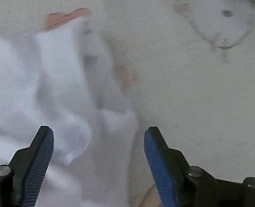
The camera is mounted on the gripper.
> Please tell me the depth of the surface at (188, 59) as seen from the camera.
Approximately 9.1 inches.
> Tell me whether the surface at (201, 197) is closer to the camera than the surface at (207, 18).
Yep.
> Which sits in front relative to the camera, the surface at (211, 88) or the surface at (3, 179)?
The surface at (3, 179).
